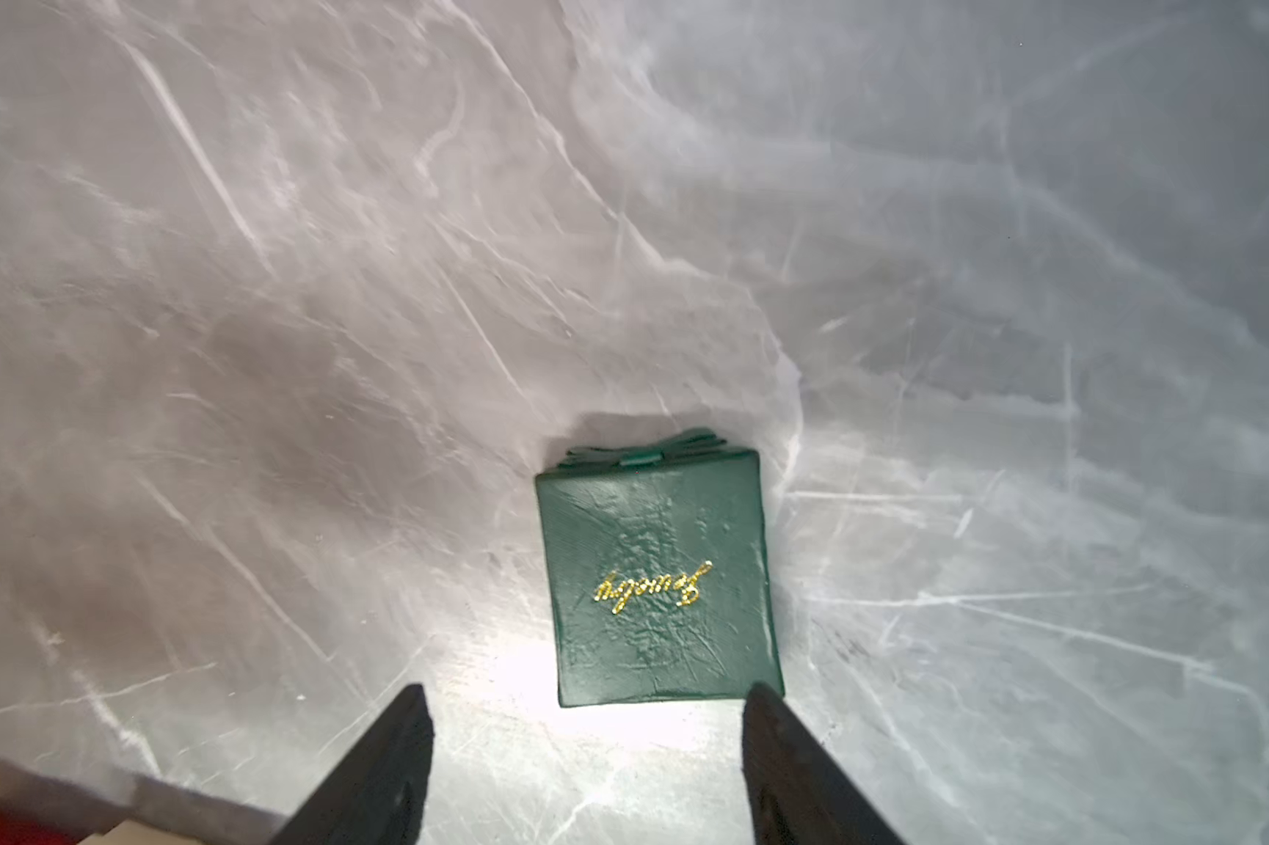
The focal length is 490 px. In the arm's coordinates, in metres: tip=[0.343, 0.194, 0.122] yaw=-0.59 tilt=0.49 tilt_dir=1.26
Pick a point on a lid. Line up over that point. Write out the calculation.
Lid: at (657, 587)
Going straight down, the gripper lands at: (623, 572)
Offset right in the image ~ 0.013 m
Offset up in the image ~ -0.005 m
Image right, in the arm's axes = (cos(yaw), sin(yaw)) = (cos(-0.59), sin(-0.59)) = (0.831, -0.556)
Image up, in the arm's axes = (-sin(yaw), cos(yaw)) = (0.556, 0.831)
Move = offset right * image right + offset up * image up = 0.013 * (0.831, -0.556) + (-0.005) * (0.556, 0.831) = (0.008, -0.011) m
New position = tip + move = (0.343, 0.194) + (0.008, -0.011) = (0.351, 0.183) m
Length of the move = sqrt(0.008**2 + (-0.011)**2) = 0.014 m
Lined up already (within 0.02 m)? 0.014 < 0.02, so yes
